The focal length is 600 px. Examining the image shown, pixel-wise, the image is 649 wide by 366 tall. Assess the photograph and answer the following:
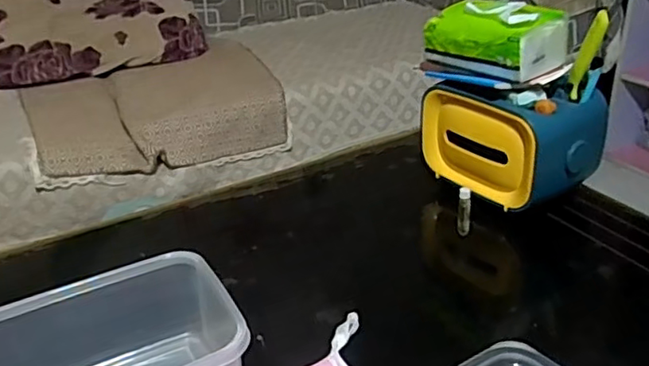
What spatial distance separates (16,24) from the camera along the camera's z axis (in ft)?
5.149

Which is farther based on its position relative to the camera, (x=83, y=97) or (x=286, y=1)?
(x=286, y=1)

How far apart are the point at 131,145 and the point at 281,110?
1.192ft

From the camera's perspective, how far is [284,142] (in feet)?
4.771

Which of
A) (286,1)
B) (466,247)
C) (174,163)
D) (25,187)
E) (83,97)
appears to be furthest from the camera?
(286,1)

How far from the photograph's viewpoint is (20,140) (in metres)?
1.211

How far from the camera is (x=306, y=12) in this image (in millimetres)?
2196

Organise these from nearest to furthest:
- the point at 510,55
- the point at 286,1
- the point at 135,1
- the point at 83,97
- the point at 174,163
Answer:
the point at 510,55, the point at 174,163, the point at 83,97, the point at 135,1, the point at 286,1

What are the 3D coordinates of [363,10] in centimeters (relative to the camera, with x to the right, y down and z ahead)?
(14.7, -64.4, 223.9)

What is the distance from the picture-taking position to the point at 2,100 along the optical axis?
1419 millimetres

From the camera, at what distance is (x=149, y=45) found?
5.263 feet

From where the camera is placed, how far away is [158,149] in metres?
1.261

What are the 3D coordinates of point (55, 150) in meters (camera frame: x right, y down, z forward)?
(-0.533, -0.064, 1.185)

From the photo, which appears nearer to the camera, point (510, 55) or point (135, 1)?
point (510, 55)

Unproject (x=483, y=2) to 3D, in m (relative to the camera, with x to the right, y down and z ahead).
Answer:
(0.197, -0.222, 0.739)

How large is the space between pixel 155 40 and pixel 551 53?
1.183 metres

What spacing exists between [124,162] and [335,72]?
2.016ft

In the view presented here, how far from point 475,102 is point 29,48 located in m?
1.252

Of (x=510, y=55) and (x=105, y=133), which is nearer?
(x=510, y=55)

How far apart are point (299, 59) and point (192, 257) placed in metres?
1.223

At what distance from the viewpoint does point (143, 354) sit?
579 mm

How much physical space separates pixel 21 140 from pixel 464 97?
3.009 feet

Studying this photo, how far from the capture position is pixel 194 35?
5.523 feet
